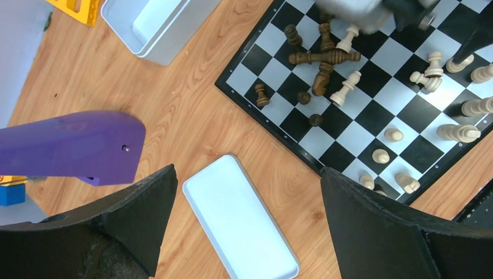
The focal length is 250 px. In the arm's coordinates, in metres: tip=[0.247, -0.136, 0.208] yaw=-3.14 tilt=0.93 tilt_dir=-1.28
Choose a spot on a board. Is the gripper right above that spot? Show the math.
Board: pixel (389, 103)
Where the gripper would land: (298, 154)
Gap right in the image: about 0.101 m
Gap up in the image: about 0.061 m
Image right, in the arm's axes = (cos(yaw), sin(yaw)) = (cos(-3.14), sin(-3.14)) = (-1.000, -0.002)
Image up, in the arm's axes = (-sin(yaw), cos(yaw)) = (0.002, -1.000)
Move = gap right * image right + gap up * image up = 0.101 * (-1.000, -0.002) + 0.061 * (0.002, -1.000) = (-0.101, -0.061) m
Goal = tip + move = (0.247, -0.136) + (-0.101, -0.061) = (0.146, -0.197) m
Distance to move = sqrt((-0.101)^2 + (-0.061)^2) = 0.118 m
Lined up (within 0.02 m)? 0.118 >= 0.02, so no
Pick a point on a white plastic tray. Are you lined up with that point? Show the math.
White plastic tray: pixel (254, 251)
Where the gripper would land: (298, 154)
Gap right in the image: about -0.063 m
Gap up in the image: about -0.144 m
Image right, in the arm's axes = (cos(yaw), sin(yaw)) = (cos(-3.14), sin(-3.14)) = (-1.000, -0.002)
Image up, in the arm's axes = (-sin(yaw), cos(yaw)) = (0.002, -1.000)
Move = gap right * image right + gap up * image up = -0.063 * (-1.000, -0.002) + (-0.144) * (0.002, -1.000) = (0.063, 0.144) m
Goal = tip + move = (0.247, -0.136) + (0.063, 0.144) = (0.310, 0.008) m
Distance to move = sqrt(0.063^2 + 0.144^2) = 0.157 m
Lined up (within 0.02 m)? 0.157 >= 0.02, so no
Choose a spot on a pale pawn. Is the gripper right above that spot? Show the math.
Pale pawn: pixel (338, 97)
Where the gripper would land: (298, 154)
Gap right in the image: about 0.046 m
Gap up in the image: about 0.067 m
Image right, in the arm's axes = (cos(yaw), sin(yaw)) = (cos(-3.14), sin(-3.14)) = (-1.000, -0.002)
Image up, in the arm's axes = (-sin(yaw), cos(yaw)) = (0.002, -1.000)
Move = gap right * image right + gap up * image up = 0.046 * (-1.000, -0.002) + 0.067 * (0.002, -1.000) = (-0.046, -0.067) m
Goal = tip + move = (0.247, -0.136) + (-0.046, -0.067) = (0.201, -0.203) m
Distance to move = sqrt((-0.046)^2 + (-0.067)^2) = 0.081 m
Lined up (within 0.02 m)? 0.081 >= 0.02, so no
